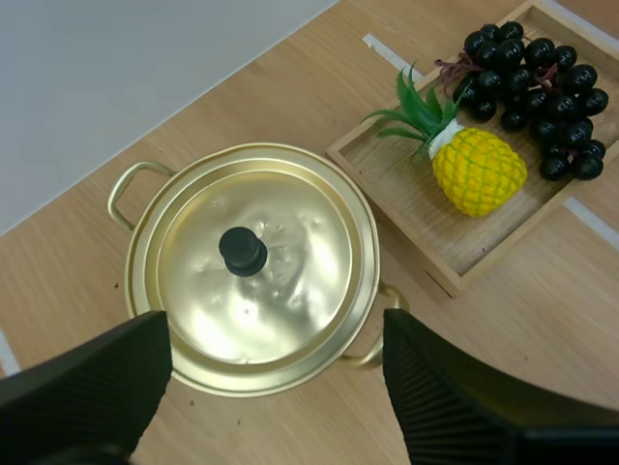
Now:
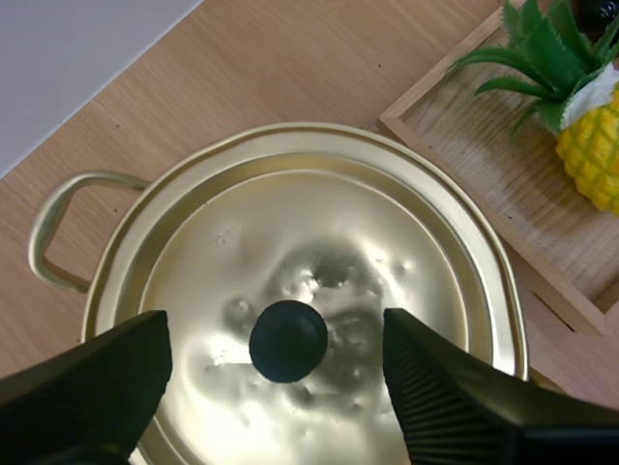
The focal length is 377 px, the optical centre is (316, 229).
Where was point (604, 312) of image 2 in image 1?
[461, 276]
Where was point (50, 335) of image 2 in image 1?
[96, 282]
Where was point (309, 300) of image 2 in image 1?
[260, 236]
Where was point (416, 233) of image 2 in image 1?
[326, 205]
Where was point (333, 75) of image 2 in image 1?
[303, 126]
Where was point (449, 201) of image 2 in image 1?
[345, 187]
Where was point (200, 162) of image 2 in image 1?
[208, 161]
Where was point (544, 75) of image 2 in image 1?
[417, 126]
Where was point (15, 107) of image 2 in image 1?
[98, 137]
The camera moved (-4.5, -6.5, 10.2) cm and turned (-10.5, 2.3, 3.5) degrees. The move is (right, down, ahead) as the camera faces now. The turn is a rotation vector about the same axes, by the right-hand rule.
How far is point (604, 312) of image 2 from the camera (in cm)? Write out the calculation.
Match in image 1: (461, 276)
Lens distortion: small
Corrected for the turn = (461, 276) rotated by (10.5, -2.3, -3.5) degrees = (444, 198)
Parallax in x = 444 − 604 = -160 px
Pixels from centre = 444 − 316 = 128 px
Depth = (focal length × move right − pixels from centre × move ahead) / parallax = (377 × (-4.5) − 128 × 10.2) / (-160) = (-1696.5 − 1305.6) / (-160) = -3002.1 / (-160) = 18.8 cm
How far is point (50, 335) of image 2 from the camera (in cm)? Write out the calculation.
Match in image 1: (96, 282)
Lens distortion: small
Corrected for the turn = (96, 282) rotated by (10.5, -2.3, -3.5) degrees = (80, 227)
Parallax in y = 227 − 335 = -108 px
Pixels from centre = 227 − 229 = -2 px
Depth = (focal length × move down − pixels from centre × move ahead) / parallax = (377 × (-6.5) − (-2) × 10.2) / (-108) = (-2450.5 − (-20.4)) / (-108) = -2430.1 / (-108) = 22.5 cm
